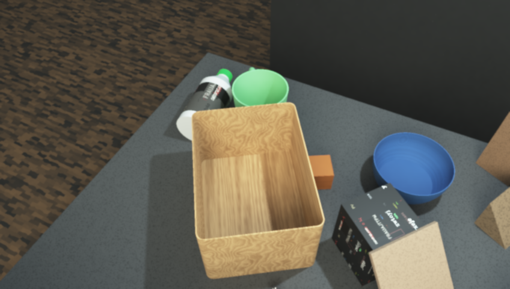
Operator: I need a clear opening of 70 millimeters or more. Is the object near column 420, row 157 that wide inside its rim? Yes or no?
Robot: Yes.
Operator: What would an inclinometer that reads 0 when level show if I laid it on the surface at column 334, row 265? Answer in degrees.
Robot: 0
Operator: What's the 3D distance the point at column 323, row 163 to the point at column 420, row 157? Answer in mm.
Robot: 181
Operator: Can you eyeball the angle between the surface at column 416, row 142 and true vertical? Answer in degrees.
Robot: 10
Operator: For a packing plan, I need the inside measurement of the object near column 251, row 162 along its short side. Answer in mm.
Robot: 161
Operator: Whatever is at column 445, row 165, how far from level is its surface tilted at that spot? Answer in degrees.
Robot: 79
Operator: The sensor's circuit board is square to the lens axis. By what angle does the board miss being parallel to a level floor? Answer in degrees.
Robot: 39
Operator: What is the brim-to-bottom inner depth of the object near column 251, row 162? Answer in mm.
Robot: 124
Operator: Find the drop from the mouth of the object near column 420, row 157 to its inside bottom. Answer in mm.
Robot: 53
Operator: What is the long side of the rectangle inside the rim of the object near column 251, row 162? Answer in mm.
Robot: 219
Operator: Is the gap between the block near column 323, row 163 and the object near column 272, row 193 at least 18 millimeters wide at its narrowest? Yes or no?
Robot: No.
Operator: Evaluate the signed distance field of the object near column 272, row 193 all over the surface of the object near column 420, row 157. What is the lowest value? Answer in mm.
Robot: 120
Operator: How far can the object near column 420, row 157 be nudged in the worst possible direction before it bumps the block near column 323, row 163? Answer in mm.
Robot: 66
